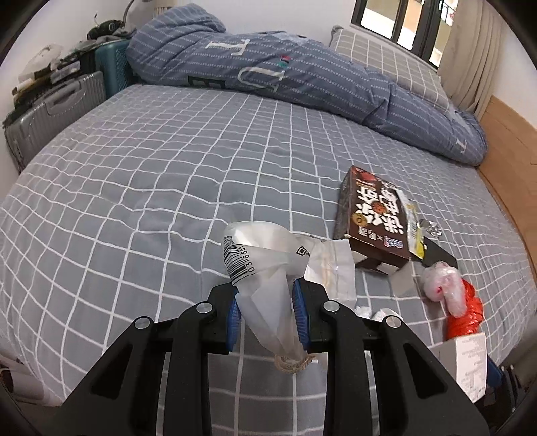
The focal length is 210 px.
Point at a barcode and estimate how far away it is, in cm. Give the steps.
Pixel: (237, 261)
Endpoints: (224, 263), (248, 253)
Apparent size = √((248 - 224)² + (263 - 253)²) = 26 px
Physical size ≈ 1.3 cm
Distance from the camera = focal length × physical size / apparent size = 210 × 1.3 / 26 = 10.5 cm
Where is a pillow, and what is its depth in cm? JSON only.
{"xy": [407, 70], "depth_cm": 60.0}
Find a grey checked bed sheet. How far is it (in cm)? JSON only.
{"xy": [112, 223], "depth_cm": 20.6}
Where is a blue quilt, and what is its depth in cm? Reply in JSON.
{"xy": [312, 80], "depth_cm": 55.2}
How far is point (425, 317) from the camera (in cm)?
19.4
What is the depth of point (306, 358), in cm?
10.1
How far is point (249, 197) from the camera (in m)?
0.28
